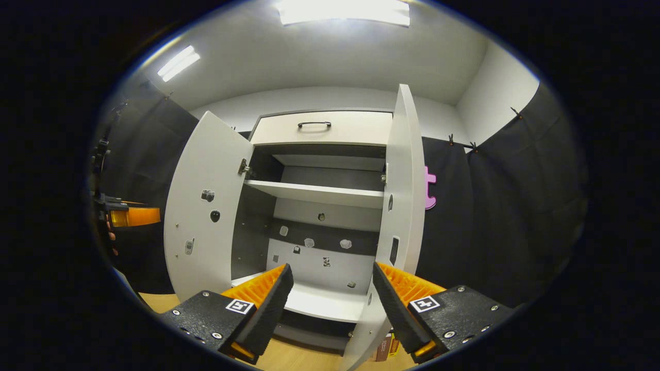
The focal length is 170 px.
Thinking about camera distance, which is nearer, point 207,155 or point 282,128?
point 207,155

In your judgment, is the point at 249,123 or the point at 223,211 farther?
the point at 249,123

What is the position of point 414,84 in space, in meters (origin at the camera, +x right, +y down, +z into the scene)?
(1.173, -1.676, 1.664)

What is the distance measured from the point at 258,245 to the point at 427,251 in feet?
3.023

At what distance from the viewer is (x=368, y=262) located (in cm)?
69.2

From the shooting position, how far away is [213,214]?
44.3cm

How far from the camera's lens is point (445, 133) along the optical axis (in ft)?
4.753

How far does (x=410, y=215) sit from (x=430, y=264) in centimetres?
89.5

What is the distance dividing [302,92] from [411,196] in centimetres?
253.8

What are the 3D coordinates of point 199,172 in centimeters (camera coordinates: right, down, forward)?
(-39.0, -5.7, 37.5)

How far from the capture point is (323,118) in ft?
1.886

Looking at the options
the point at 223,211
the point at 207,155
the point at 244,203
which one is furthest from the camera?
the point at 244,203

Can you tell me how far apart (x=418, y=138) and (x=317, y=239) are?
0.709 metres

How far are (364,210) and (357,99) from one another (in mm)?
1835

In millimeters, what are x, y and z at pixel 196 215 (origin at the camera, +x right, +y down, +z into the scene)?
(-409, 90, 372)

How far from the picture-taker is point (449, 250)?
0.735 metres

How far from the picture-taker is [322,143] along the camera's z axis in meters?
0.541

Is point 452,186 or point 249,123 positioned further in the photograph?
point 249,123

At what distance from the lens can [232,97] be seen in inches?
90.14

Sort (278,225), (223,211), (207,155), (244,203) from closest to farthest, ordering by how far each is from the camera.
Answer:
(207,155) → (223,211) → (244,203) → (278,225)

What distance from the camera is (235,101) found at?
2297mm

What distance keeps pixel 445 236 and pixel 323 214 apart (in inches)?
29.01

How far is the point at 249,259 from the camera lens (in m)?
0.643
